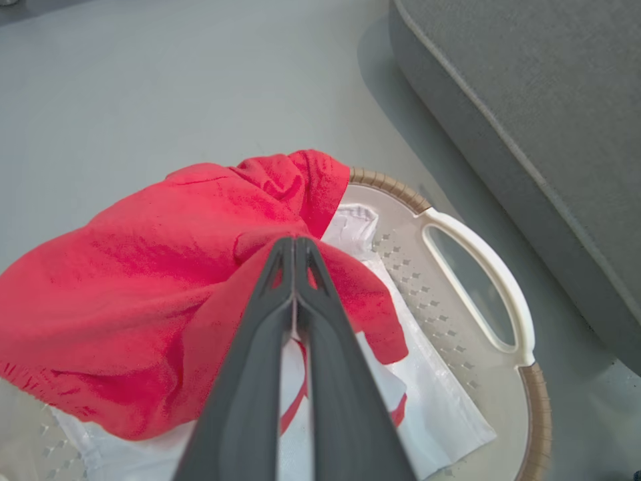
Input: depth check: the couch cushion at (578, 133) beyond the red jersey at (125, 286)? Return a boolean.
Output: true
Input: distance camera point (568, 123)
Tell me briefly.
Output: 271mm or so.
Input: Measure how far the white liner at (445, 414) and the couch cushion at (578, 133) are from each other. Tell me briefly.
Output: Straight line: 242mm.
Input: From the camera, how far is the white liner at (445, 414)? Tell me briefly.
Output: I'd estimate 248mm.
Input: What's the camera's distance to point (583, 113)? Tell me briefly.
Output: The camera is 259mm from point (583, 113).
